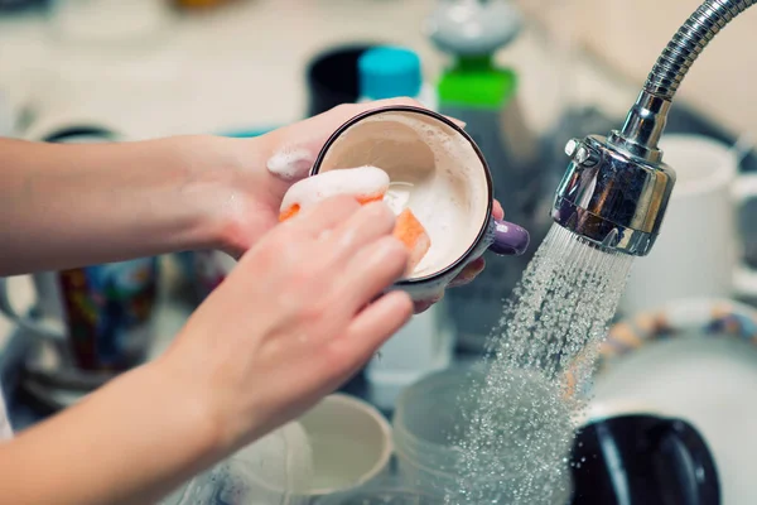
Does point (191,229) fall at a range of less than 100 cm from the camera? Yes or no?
yes
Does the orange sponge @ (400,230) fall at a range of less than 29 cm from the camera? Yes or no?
no
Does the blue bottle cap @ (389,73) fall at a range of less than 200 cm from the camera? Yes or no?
yes
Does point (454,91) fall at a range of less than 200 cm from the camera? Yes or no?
yes
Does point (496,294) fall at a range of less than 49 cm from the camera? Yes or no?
no
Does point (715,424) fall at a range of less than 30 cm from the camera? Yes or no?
no
